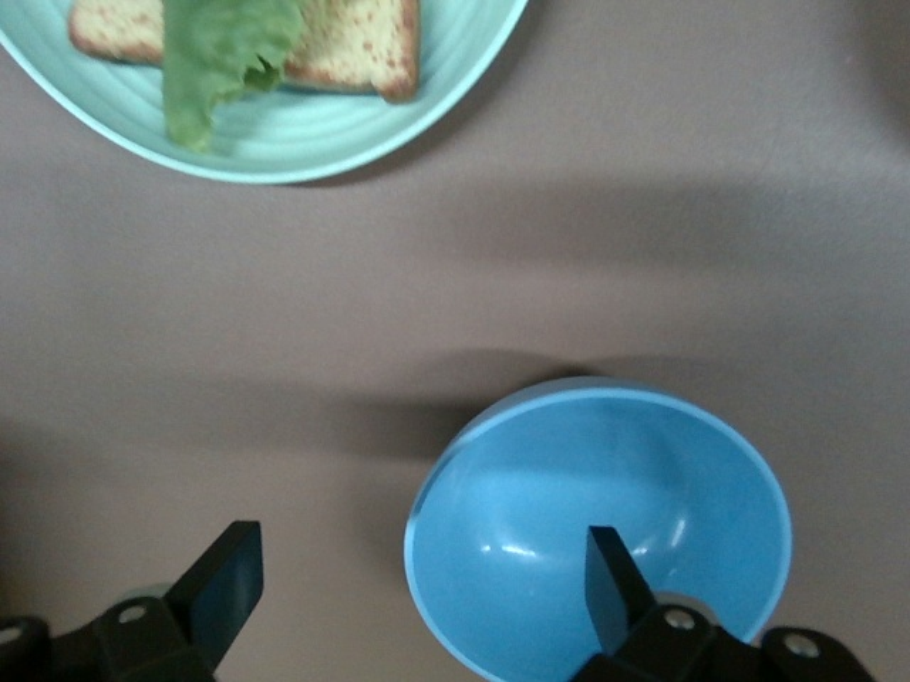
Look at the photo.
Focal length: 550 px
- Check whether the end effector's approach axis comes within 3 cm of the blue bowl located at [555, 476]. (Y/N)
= N
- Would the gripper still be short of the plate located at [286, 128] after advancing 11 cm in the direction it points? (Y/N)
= N
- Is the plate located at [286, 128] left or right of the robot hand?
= left
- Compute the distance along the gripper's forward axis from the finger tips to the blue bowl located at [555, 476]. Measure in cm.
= 7.5
